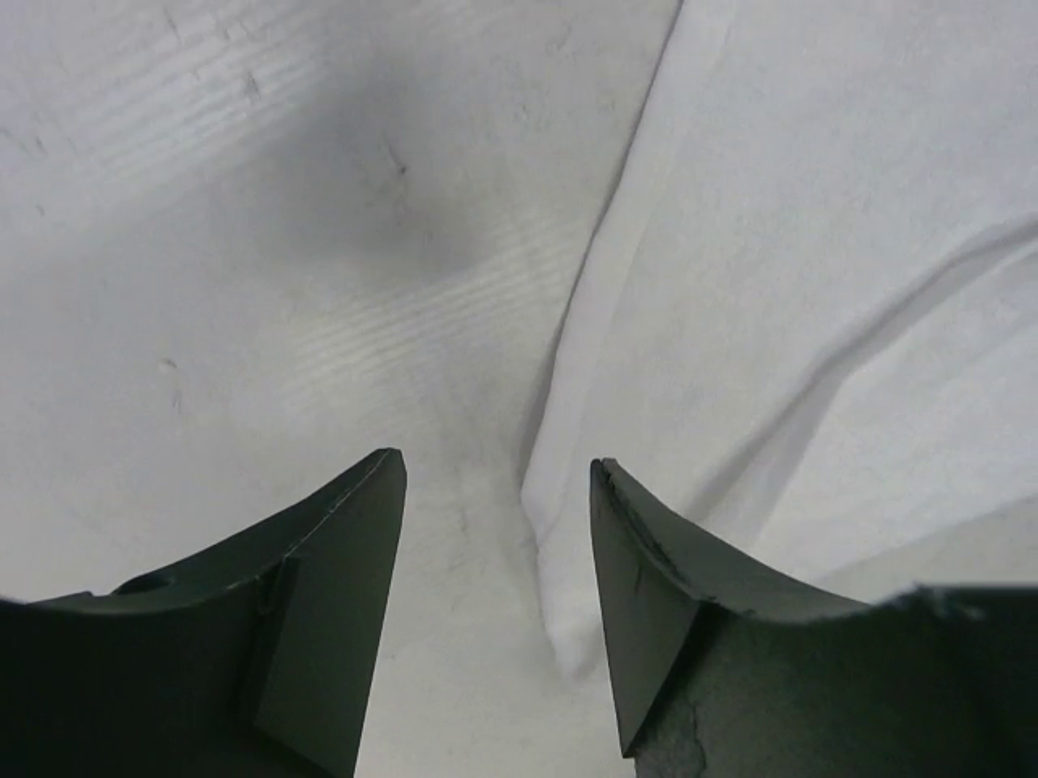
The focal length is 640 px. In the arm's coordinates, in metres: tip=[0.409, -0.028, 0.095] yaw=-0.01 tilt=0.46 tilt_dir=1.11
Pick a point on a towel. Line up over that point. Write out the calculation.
Towel: pixel (798, 347)
Where the gripper would land: (455, 340)
Offset right in the image ≈ 0.136 m
Offset up in the image ≈ -0.015 m
Image right, in the arm's axes = (cos(yaw), sin(yaw)) = (cos(-0.01), sin(-0.01)) = (1.000, -0.010)
Image up, in the arm's axes = (-sin(yaw), cos(yaw)) = (0.010, 1.000)
Move = offset right × image right + offset up × image up = 0.136 × (1.000, -0.010) + (-0.015) × (0.010, 1.000) = (0.136, -0.016) m
New position = tip + move = (0.409, -0.028) + (0.136, -0.016) = (0.545, -0.044) m
Length of the move = √(0.136² + (-0.016)²) = 0.137 m
Already lined up (within 0.02 m)? 0.137 ≥ 0.02, so no
